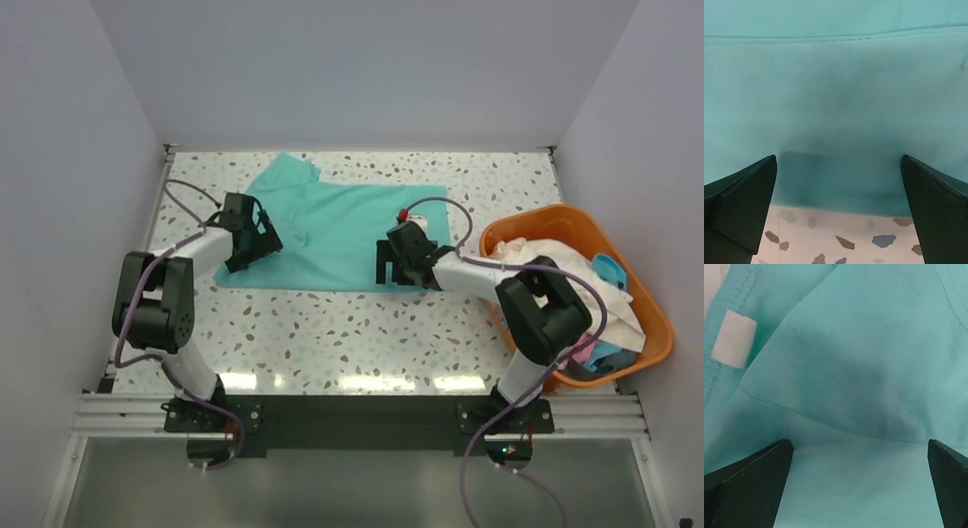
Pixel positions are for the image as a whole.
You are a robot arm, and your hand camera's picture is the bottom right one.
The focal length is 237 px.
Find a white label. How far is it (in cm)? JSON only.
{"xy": [733, 338], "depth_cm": 11.5}
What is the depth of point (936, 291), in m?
0.132
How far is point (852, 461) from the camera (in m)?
0.161
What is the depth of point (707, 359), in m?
0.120
